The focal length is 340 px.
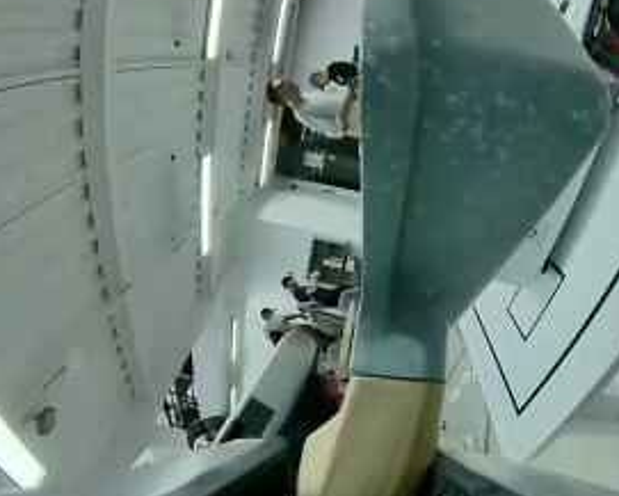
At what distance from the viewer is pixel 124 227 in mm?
3164

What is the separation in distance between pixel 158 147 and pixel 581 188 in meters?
3.789

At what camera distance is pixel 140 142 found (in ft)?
10.276

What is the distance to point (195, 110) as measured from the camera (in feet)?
13.333

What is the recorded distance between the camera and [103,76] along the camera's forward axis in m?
2.107

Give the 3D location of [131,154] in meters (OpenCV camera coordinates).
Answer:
(-1.643, -0.872, 3.024)

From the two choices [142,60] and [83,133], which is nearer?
[83,133]

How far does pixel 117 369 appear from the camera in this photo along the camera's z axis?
3361 mm

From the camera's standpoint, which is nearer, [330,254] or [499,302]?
[499,302]

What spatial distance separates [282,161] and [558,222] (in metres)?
6.565

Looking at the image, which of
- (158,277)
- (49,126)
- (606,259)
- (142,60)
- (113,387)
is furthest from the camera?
(158,277)

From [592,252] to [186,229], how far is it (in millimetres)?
4703

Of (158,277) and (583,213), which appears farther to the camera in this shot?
(158,277)

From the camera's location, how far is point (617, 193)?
25.6 centimetres

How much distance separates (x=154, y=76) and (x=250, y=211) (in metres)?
3.278

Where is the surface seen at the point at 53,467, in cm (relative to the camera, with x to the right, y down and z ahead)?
(-227.1, 180.5, 230.7)

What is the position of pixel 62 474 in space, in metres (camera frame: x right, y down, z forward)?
(-2.289, 1.948, 2.412)

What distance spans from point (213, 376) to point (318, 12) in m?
6.666

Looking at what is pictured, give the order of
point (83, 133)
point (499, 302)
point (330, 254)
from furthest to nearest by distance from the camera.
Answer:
point (330, 254), point (83, 133), point (499, 302)

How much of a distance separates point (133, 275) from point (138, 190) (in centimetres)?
87.2

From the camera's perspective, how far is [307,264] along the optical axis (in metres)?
6.010

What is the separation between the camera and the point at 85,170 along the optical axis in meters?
2.445

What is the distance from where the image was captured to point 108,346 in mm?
3166
